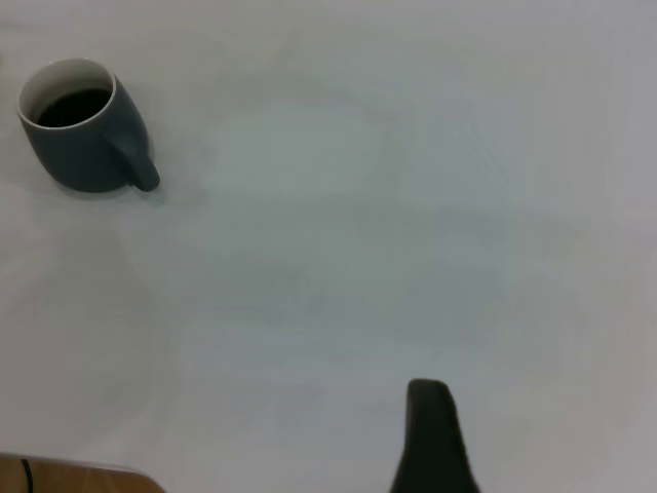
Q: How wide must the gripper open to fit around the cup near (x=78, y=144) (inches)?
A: 3.8 in.
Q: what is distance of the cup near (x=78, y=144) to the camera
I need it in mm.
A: 529 mm.
